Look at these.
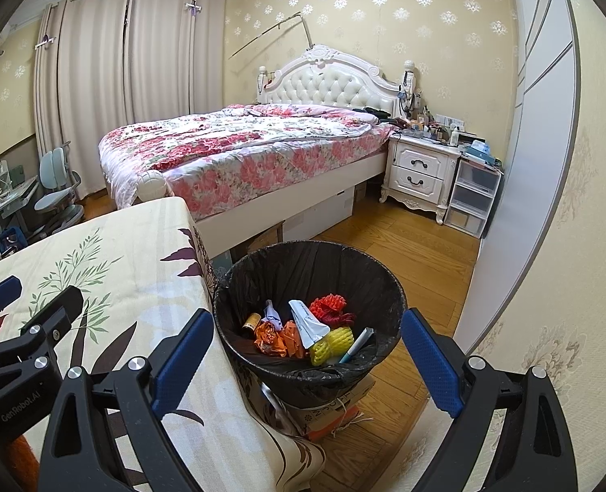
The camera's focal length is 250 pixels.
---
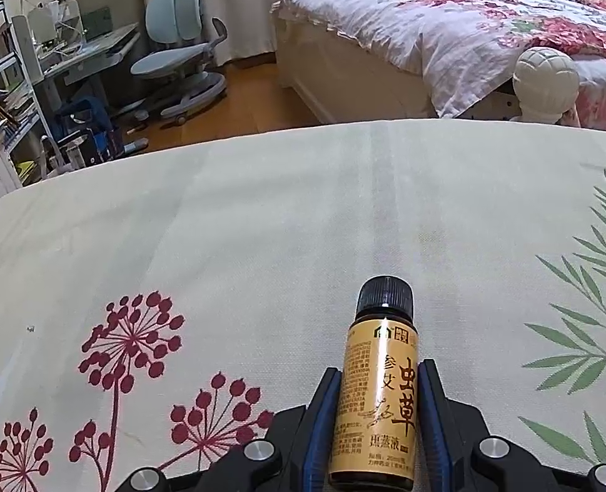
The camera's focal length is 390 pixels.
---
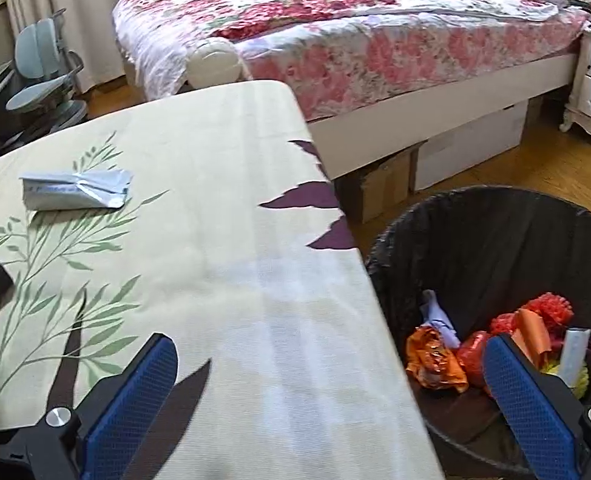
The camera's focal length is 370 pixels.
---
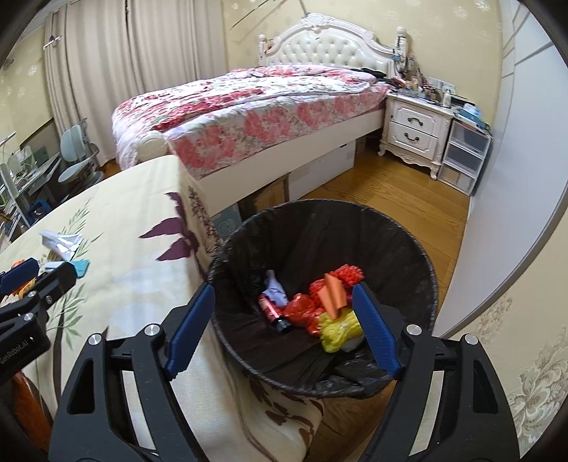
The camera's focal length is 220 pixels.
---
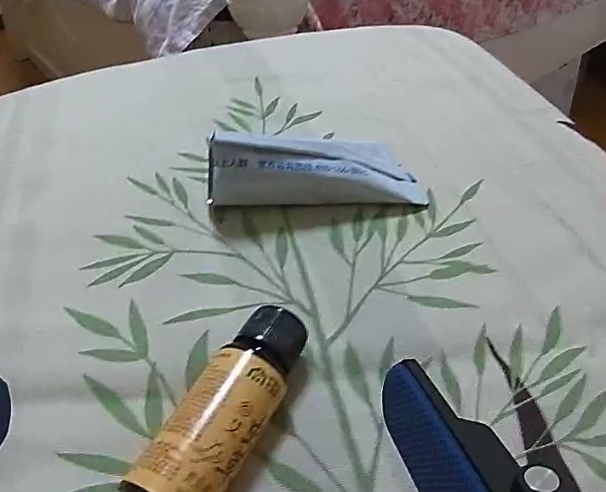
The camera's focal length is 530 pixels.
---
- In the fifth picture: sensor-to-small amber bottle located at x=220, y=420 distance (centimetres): 12.7
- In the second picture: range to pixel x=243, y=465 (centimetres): 6.9
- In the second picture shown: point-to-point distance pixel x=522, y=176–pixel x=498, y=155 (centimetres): 2.4
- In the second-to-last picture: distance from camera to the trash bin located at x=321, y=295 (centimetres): 27.0
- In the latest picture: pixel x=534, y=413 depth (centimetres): 15.3
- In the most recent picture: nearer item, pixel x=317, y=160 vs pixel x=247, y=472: pixel x=247, y=472
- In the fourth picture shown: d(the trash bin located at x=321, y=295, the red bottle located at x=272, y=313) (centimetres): 7.9
